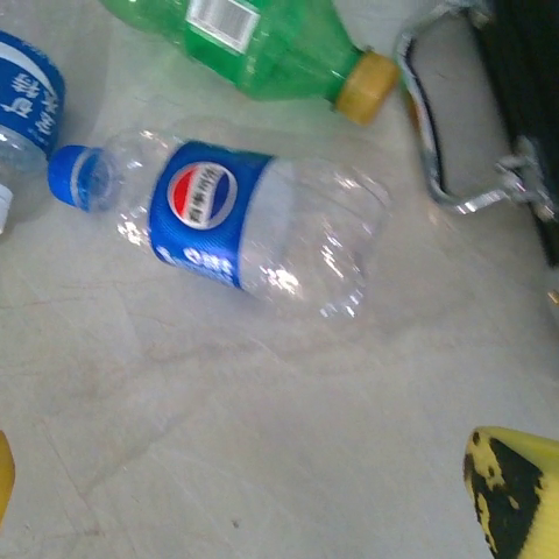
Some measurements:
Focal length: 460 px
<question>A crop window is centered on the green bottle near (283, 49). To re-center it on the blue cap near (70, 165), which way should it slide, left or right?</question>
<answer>Left</answer>
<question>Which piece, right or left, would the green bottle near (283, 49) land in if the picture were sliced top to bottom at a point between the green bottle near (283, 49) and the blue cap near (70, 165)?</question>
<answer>Right</answer>
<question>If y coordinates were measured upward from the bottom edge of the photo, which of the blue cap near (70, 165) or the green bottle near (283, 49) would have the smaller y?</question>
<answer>The blue cap</answer>
